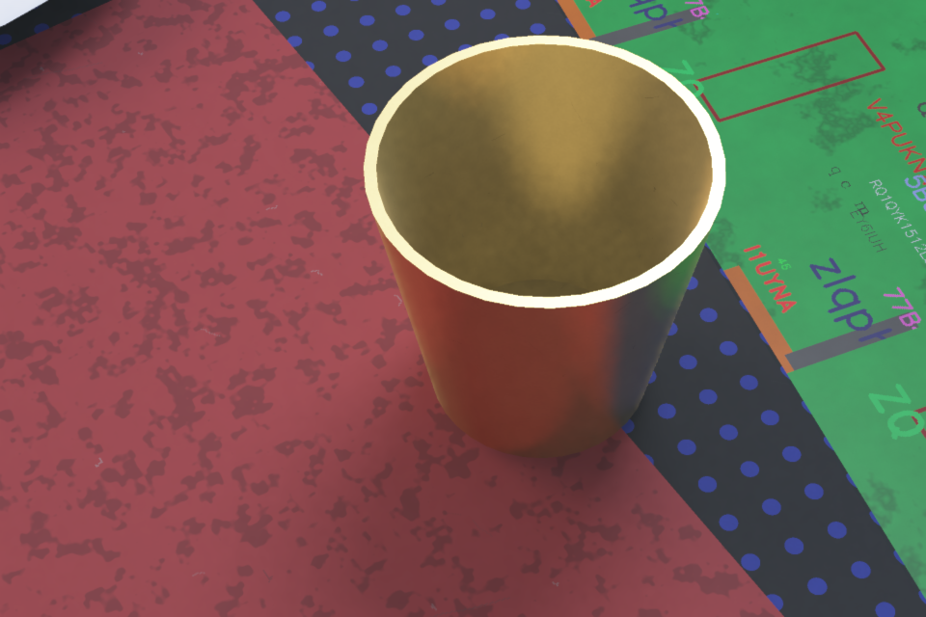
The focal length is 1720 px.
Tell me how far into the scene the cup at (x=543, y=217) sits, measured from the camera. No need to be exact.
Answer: 482 mm
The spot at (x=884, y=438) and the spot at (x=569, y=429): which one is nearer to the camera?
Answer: the spot at (x=569, y=429)
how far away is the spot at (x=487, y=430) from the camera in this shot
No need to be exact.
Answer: 460 mm
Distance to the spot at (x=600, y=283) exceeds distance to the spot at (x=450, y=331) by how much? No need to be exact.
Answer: 75 mm
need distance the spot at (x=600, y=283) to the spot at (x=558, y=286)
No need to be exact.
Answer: 13 mm
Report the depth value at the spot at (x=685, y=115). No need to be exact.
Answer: 430 mm
